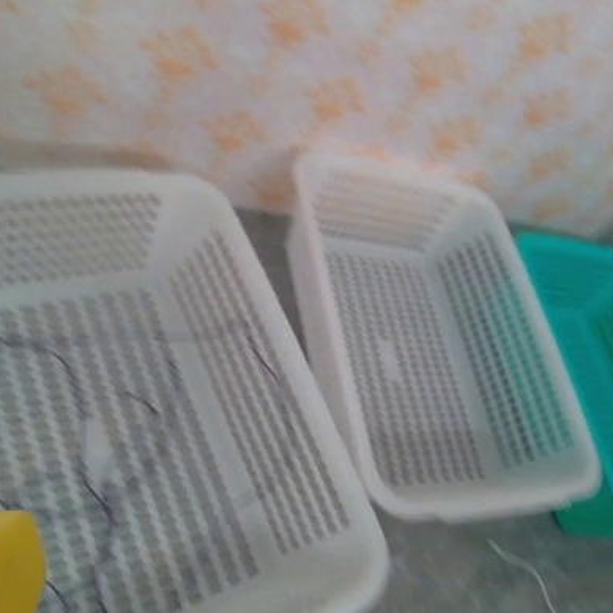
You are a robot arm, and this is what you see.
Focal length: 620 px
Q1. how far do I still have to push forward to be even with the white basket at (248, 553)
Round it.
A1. 27 cm forward.

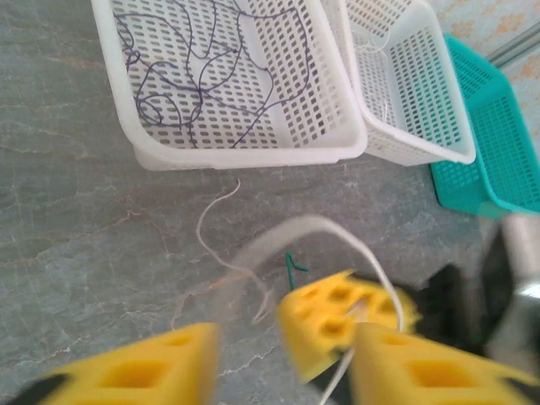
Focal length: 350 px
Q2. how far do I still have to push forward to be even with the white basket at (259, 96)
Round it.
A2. 41 cm forward.

